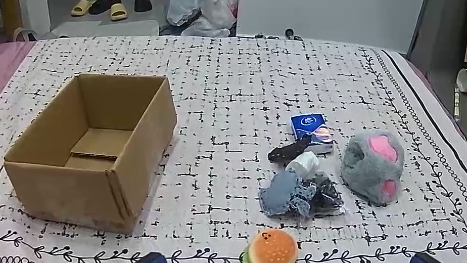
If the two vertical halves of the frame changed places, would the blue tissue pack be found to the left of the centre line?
Yes

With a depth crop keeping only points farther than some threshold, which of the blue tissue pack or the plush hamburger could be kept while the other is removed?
The blue tissue pack

